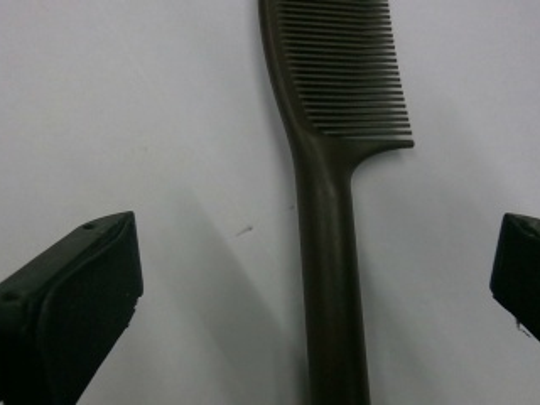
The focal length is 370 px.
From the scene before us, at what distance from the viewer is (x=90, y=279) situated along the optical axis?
6.9 cm

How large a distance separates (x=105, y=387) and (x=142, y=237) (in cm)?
5.0

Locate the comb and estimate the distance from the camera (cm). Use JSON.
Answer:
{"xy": [331, 210], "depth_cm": 12.0}

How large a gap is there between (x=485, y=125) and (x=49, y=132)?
0.163 meters

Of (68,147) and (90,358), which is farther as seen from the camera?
(68,147)

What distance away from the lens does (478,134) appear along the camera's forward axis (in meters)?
0.141

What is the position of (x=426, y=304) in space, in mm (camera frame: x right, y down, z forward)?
(57, 37, 132)

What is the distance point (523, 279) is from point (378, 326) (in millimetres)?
61

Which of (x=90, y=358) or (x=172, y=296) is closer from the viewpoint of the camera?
(x=90, y=358)

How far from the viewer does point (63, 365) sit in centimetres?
6.1

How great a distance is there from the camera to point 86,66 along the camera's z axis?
13.5 cm

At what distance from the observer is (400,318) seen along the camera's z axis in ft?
0.428

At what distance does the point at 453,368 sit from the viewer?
12.9 centimetres

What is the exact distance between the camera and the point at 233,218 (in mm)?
131

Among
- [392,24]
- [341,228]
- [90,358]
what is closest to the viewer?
[90,358]

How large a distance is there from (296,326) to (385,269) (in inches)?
1.51

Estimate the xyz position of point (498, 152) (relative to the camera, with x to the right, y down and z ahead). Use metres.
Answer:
(0.090, -0.020, 0.140)

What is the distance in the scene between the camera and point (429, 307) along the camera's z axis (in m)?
0.132
